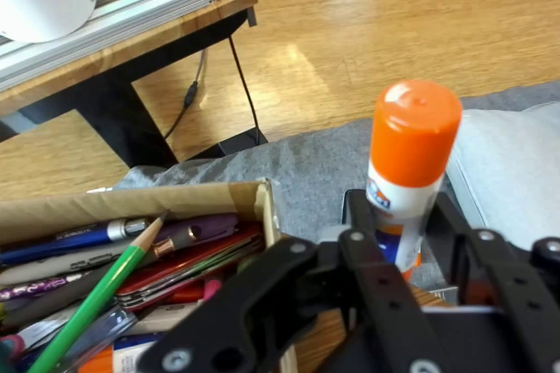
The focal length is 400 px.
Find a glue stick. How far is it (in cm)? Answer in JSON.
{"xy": [419, 107], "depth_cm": 12.4}
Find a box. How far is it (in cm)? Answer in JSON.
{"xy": [11, 221], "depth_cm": 21.9}
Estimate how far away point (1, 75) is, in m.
0.568
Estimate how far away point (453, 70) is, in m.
1.609
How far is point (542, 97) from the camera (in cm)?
100.4
